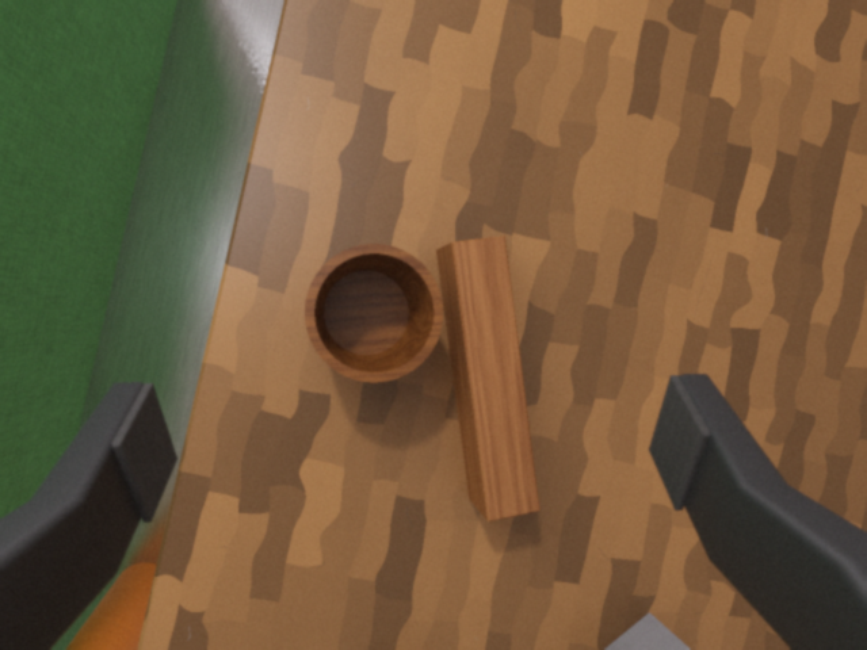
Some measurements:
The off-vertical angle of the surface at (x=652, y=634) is 0°.
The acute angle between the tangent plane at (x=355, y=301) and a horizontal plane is 0°.
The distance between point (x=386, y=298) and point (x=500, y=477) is 10.5 centimetres.
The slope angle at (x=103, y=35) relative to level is 90°.
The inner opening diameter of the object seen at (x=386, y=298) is 5.2 centimetres.
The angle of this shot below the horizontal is 79°.
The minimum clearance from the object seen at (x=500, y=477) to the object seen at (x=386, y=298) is 1.2 centimetres.
